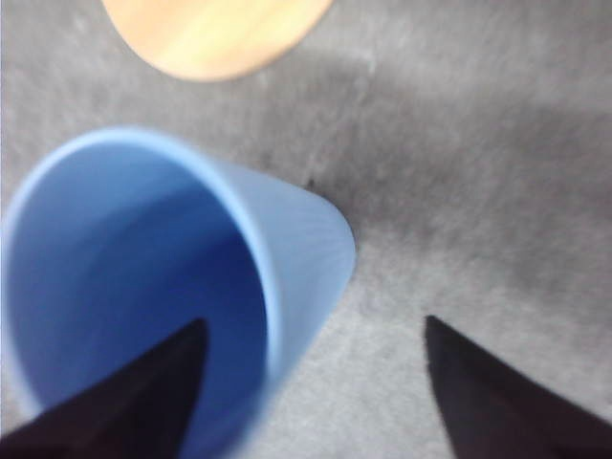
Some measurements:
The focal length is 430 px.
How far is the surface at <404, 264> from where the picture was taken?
approx. 18 cm
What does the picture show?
A close view of a blue cup on a rough grey surface, with part of a rounded tan object at the top and blurry dark shapes at the bottom edge.
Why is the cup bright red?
The cup isn't red; it's blue.
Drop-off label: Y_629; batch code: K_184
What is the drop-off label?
The drop-off label is Y_629.
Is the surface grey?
Yes, the surface is grey.
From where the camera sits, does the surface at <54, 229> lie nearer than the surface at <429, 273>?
yes
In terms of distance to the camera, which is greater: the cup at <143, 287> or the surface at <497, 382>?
the cup at <143, 287>
